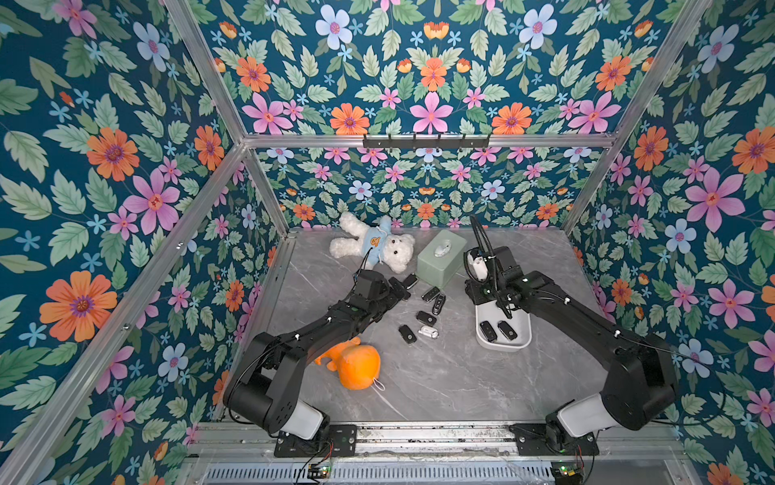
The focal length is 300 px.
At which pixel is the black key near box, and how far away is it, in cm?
(489, 333), 92.1 cm
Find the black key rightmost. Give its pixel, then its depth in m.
(505, 328), 0.937 m
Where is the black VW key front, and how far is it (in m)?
(409, 337), 0.919 m
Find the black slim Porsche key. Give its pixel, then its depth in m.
(439, 300), 0.996 m
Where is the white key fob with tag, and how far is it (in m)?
(433, 333), 0.931 m
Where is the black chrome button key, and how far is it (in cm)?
(430, 294), 100.7 cm
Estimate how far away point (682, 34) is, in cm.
72.4
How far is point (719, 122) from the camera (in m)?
0.650
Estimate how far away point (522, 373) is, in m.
0.862
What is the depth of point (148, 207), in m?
0.640
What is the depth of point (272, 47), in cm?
76.1
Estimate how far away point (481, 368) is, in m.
0.873
